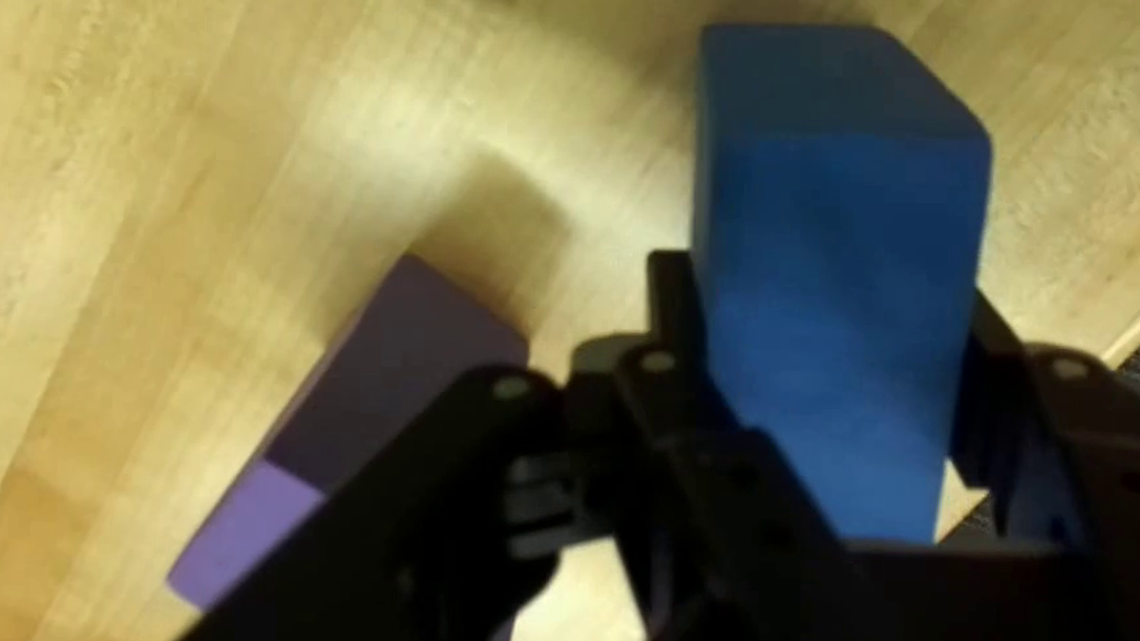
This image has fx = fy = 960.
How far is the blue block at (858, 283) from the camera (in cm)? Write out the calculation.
Physical size ≈ 3.8 cm
Opposite edges: (697, 275), (974, 289)
Size in pixels = √((974 − 697)² + (289 − 275)²) = 277 px
Distance = focal length × physical size ÷ size in pixels = 960 × 3.8 ÷ 277 = 13.2 cm
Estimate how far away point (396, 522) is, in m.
0.093
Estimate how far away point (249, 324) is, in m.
0.234
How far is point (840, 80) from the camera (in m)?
0.153
